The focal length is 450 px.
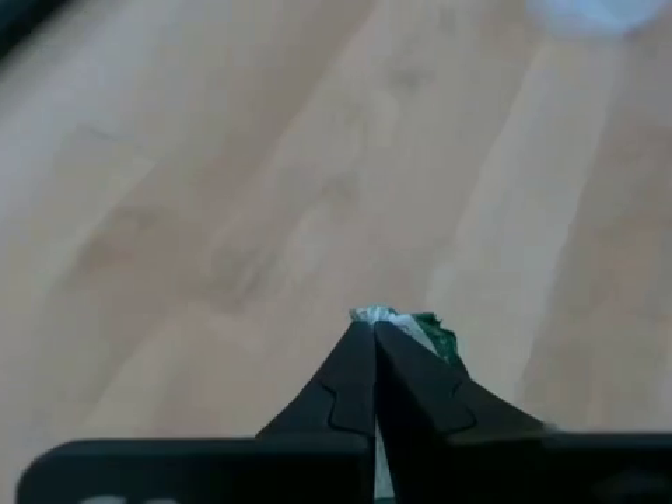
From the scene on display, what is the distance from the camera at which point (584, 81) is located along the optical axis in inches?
9.63

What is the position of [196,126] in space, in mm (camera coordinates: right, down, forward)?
(-71, -64, 229)

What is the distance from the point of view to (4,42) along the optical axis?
24.1 centimetres

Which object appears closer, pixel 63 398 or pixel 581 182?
pixel 63 398

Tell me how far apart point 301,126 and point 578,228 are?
0.140m

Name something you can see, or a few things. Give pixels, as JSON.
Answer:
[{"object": "green-and-white packet", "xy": [417, 333]}]

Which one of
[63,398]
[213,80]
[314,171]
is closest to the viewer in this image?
[63,398]

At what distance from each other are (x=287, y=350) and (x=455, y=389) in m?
0.118

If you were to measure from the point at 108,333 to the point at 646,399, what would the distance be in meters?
0.214

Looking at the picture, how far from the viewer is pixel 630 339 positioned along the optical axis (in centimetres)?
18.4

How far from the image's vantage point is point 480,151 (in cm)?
22.4

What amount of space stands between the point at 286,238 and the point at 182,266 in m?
0.047

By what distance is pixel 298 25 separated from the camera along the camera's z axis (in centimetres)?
26.2

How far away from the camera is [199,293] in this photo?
19.1cm

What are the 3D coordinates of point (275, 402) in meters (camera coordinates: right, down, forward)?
(-0.023, 0.058, 0.172)

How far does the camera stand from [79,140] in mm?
224

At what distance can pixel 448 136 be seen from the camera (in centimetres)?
22.8

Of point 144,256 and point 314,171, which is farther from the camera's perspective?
point 314,171
